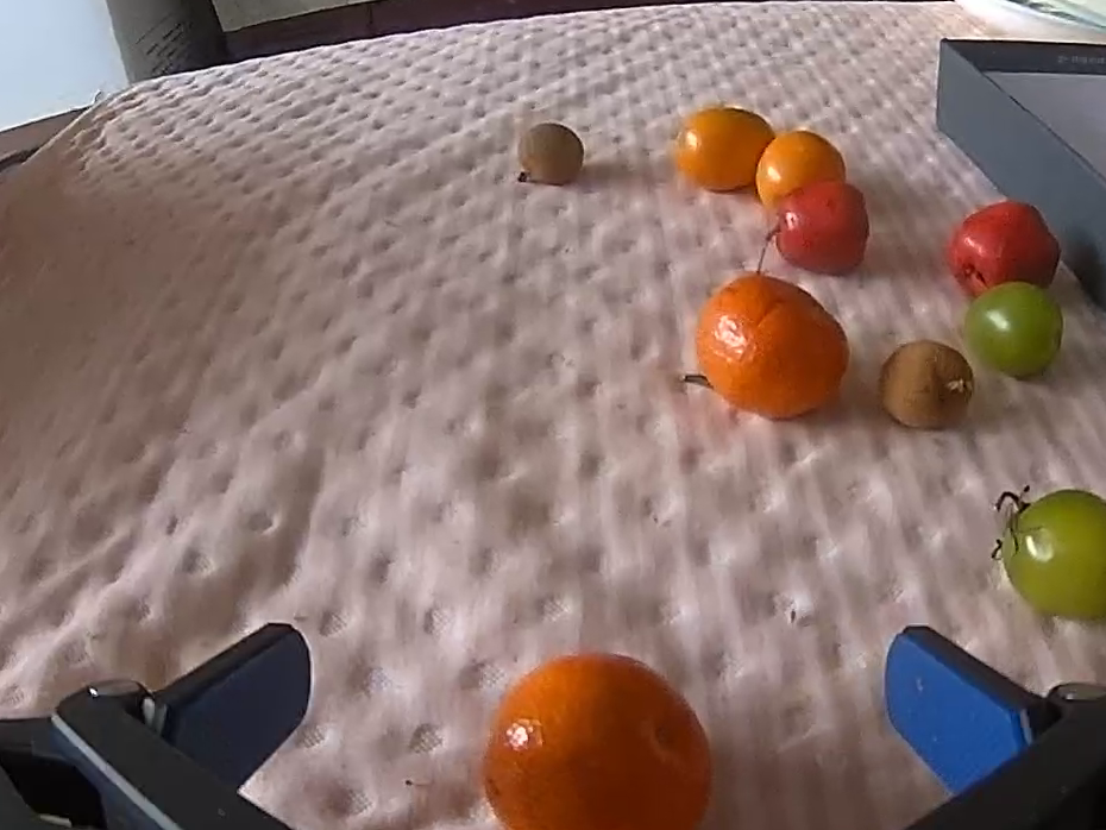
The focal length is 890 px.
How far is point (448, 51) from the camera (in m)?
0.481
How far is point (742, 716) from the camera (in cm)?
16.9
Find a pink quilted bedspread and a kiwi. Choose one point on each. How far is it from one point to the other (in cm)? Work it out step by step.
Pink quilted bedspread: pixel (268, 349), depth ≈ 27.4 cm
Kiwi: pixel (929, 382), depth ≈ 21.4 cm
Offset in the image plane ≈ 19.2 cm
Depth offset = 27.4 - 21.4 = 6.0 cm
Distance = √(offset in the image plane² + depth offset²) = √(19.2² + 6.0²) = 20.1 cm
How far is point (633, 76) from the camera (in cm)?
43.1
